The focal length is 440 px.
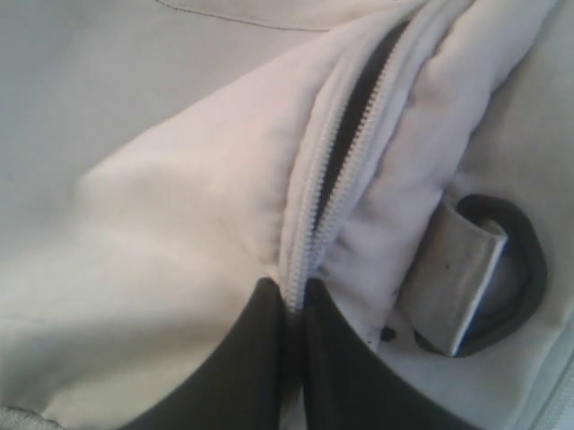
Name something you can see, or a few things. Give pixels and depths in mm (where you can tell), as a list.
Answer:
- black D-ring [511,268]
- zipper [293,281]: 108 mm

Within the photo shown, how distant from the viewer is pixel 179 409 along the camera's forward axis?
0.063 m

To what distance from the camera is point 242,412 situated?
0.203 ft

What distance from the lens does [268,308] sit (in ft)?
0.319

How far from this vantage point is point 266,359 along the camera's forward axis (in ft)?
0.259

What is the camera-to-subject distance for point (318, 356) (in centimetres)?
7.9

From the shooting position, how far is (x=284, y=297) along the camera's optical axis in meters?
0.104

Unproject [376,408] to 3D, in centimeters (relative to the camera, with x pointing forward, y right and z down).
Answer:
(6.3, 1.3, 3.0)

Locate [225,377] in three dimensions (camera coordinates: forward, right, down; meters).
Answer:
(0.072, -0.010, 0.030)

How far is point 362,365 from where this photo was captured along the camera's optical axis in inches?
3.01

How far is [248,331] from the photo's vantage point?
0.088 m

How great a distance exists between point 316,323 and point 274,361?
13mm

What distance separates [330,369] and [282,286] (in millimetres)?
35
